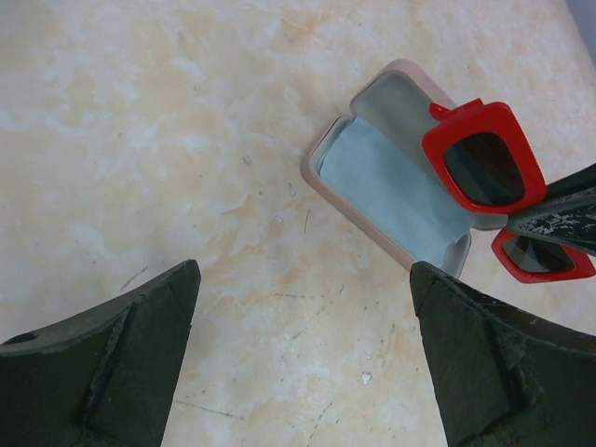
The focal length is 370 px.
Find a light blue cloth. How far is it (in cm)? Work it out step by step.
Pixel: (363, 165)
Edges: (371, 221), (418, 167)
Size in the image = sqrt((418 - 371)^2 + (221 - 167)^2) = 72 px
Physical size ≈ 6.2 cm
Depth = focal length * physical size / size in the image = 370 * 6.2 / 72 = 31.9 cm
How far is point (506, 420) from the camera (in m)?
0.079
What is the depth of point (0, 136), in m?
0.197
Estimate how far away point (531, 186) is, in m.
0.184
